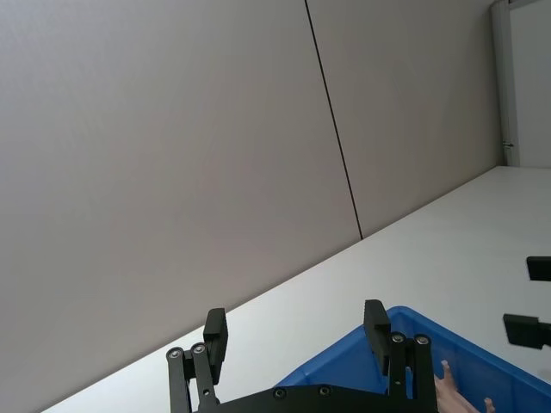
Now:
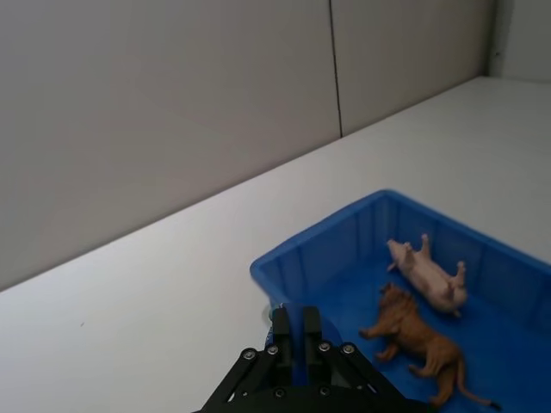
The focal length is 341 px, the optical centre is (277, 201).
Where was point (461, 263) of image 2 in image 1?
[488, 400]
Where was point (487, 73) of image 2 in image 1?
[505, 163]
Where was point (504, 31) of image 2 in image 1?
[511, 125]
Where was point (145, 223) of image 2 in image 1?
[166, 342]
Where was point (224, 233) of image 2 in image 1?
[241, 353]
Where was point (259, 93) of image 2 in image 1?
[274, 207]
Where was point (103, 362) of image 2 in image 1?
out of view
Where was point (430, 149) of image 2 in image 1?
[453, 248]
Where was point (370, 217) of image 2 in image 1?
hidden
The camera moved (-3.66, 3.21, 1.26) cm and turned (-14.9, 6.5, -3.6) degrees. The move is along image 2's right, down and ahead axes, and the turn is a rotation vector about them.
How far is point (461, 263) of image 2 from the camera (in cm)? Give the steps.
In image 1: (488, 400)
Lens distortion: small
Without the rotation = (488, 400) rotated by (14.9, -6.5, 3.6) degrees = (411, 297)
Disparity in x = 411 - 461 = -50 px
Pixels from centre = 411 - 277 = 134 px
Depth = (focal length * move right - pixels from centre * move ahead) / disparity = (341 * (-3.66) - 134 * 1.26) / (-50) = (-1248.06 - 168.84) / (-50) = -1416.9 / (-50) = 28.3 cm
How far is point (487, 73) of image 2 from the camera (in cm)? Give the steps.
In image 1: (505, 163)
Lens distortion: small
Without the rotation = (505, 163) rotated by (14.9, -6.5, 3.6) degrees = (468, 88)
Disparity in x = 468 - 487 = -19 px
Pixels from centre = 468 - 277 = 191 px
Depth = (focal length * move right - pixels from centre * move ahead) / disparity = (341 * (-3.66) - 191 * 1.26) / (-19) = (-1248.06 - 240.66) / (-19) = -1488.72 / (-19) = 78.4 cm
